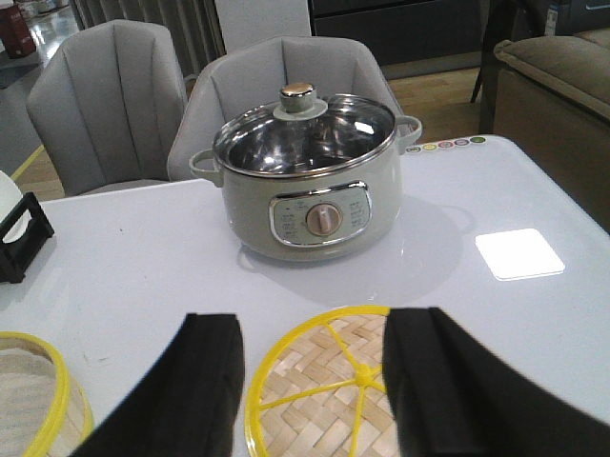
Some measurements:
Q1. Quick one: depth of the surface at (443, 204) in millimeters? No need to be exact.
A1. The camera is 685 mm from the surface at (443, 204).

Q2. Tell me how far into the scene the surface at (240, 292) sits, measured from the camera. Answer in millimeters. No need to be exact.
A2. That's 584 mm.

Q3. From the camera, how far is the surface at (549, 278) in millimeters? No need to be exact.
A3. 538 mm or so.

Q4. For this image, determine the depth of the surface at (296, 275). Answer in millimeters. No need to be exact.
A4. The surface at (296, 275) sits about 597 mm away.

